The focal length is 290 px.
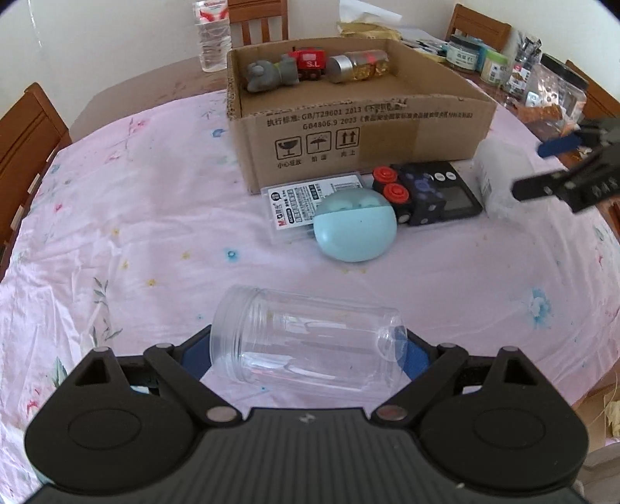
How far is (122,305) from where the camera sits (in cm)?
17.9

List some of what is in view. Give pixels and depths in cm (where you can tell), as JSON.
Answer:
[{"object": "blue earbud case", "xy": [355, 233], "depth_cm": 18.5}, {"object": "flat stationery pack", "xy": [306, 202], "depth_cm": 21.8}, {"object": "cardboard box", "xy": [349, 128], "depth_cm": 20.3}, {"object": "worktop", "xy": [136, 233], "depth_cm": 21.5}, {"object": "red toy train", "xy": [310, 64], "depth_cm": 32.7}, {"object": "clear plastic jar", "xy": [306, 341]}]

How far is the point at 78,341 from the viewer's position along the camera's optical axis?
0.160 m

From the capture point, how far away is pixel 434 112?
0.203m

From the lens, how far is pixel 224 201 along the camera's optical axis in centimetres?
23.3

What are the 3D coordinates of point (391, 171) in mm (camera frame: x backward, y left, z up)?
(-211, -66, 69)

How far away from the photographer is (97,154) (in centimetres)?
29.5

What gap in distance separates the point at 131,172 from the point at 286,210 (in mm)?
191

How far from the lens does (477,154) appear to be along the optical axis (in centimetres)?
24.4

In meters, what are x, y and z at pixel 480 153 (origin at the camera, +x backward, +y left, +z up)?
(-0.236, -0.173, 0.106)

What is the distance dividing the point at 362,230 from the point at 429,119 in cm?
12.3

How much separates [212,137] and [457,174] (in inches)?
10.29

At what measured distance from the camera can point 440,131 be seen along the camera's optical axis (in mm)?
221

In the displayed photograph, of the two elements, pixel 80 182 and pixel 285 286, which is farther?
pixel 80 182

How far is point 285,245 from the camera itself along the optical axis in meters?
0.208

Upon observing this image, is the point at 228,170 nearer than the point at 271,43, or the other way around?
the point at 228,170

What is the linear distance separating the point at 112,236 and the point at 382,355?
23.4cm

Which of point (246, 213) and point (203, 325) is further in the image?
point (246, 213)
